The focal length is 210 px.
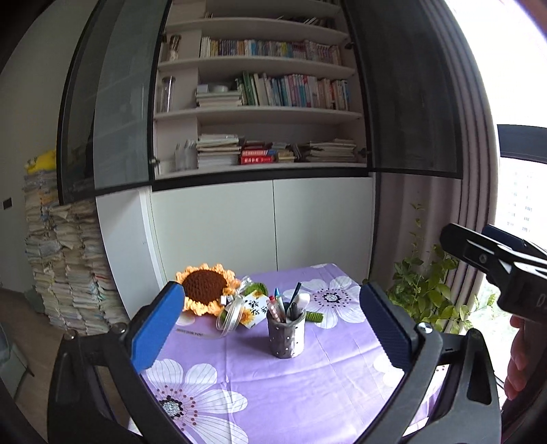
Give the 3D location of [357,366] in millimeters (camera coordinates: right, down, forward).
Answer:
(158, 271, 307)

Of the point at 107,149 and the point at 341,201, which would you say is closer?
the point at 107,149

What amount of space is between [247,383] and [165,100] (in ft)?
3.340

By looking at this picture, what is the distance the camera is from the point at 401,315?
0.074 meters

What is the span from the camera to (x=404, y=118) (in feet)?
2.268

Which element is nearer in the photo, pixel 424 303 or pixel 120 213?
pixel 424 303

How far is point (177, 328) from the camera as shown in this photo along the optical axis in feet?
1.406

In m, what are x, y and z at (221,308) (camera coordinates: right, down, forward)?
(-0.133, 0.215, 0.488)

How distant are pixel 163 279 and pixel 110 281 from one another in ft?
1.107

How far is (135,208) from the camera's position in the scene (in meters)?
0.685

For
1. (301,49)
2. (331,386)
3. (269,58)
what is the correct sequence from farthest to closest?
1. (301,49)
2. (269,58)
3. (331,386)

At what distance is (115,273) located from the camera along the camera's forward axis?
2.337 ft

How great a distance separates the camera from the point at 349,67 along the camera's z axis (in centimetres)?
88.4

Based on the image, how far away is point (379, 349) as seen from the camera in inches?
13.16

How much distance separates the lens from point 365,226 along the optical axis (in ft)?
3.362

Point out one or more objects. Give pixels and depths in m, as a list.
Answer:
- grey pen cup [285,336]: 0.334 m
- crocheted sunflower [205,287]: 0.506 m
- purple flowered tablecloth [308,383]: 0.288 m
- bookshelf [263,113]: 0.874 m

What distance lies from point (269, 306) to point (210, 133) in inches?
39.36

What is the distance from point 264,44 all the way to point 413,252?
1.238m
